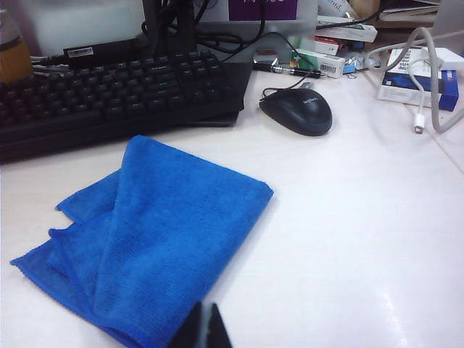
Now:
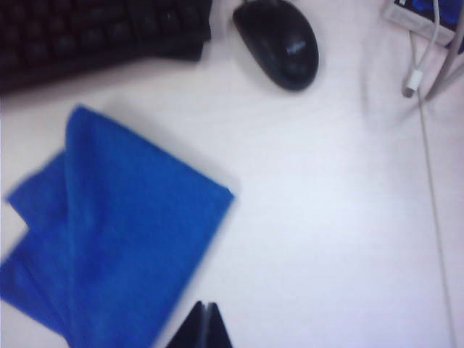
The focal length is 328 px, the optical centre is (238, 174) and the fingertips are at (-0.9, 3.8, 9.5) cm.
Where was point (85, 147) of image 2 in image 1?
[140, 156]
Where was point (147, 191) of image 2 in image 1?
[192, 186]
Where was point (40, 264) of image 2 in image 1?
[77, 246]
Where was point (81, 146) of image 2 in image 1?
[136, 157]
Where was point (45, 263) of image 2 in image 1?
[82, 245]
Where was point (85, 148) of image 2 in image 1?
[140, 157]
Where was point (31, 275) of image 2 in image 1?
[66, 255]
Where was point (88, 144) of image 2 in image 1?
[143, 155]
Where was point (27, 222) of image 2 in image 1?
[73, 219]
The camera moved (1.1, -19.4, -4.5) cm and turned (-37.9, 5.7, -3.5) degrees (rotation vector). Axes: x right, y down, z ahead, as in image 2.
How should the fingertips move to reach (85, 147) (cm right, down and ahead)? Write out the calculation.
Match in image 1: (140, 156)
Lens distortion: small
Corrected for the turn = (140, 156) rotated by (37.9, -5.7, 3.5) degrees = (71, -131)
Shift in y = -131 - 147 = -278 px
Pixels from centre = -131 - 174 = -305 px
Depth = (focal length × move down - pixels from centre × move ahead) / shift = (328 × (-19.4) - (-305) × (-4.5)) / (-278) = (-6363.2 - 1372.5) / (-278) = -7735.7 / (-278) = 27.8 cm
Right of the camera ≈ -12.8 cm
Down from the camera ≈ -2.3 cm
Offset = (right, down, depth) - fingertips = (-12.8, -2.3, 27.8) - (-0.9, 3.8, 9.5) = (-11.9, -6.1, 18.3) cm
If I closed now, would that point be between the fingertips? no
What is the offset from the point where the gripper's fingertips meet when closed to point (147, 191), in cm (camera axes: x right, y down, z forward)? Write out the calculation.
Match in image 1: (192, 186)
Lens distortion: small
Corrected for the turn = (192, 186) rotated by (37.9, -5.7, 3.5) degrees = (149, -71)
Shift in y = -71 - 191 = -262 px
Pixels from centre = -71 - 174 = -245 px
Depth = (focal length × move down - pixels from centre × move ahead) / shift = (328 × (-19.4) - (-245) × (-4.5)) / (-262) = (-6363.2 - 1102.5) / (-262) = -7465.7 / (-262) = 28.5 cm
Right of the camera = (x - centre x) × depth / focal length = (147 - 238) × 28.5 / 328 = -7.9 cm
Down from the camera = (y - centre y) × depth / focal length = (191 - 174) × 28.5 / 328 = 1.5 cm
Offset = (right, down, depth) - fingertips = (-7.9, 1.5, 28.5) - (-0.9, 3.8, 9.5) = (-7.0, -2.3, 19.0) cm
If I closed now, would that point be between the fingertips? no
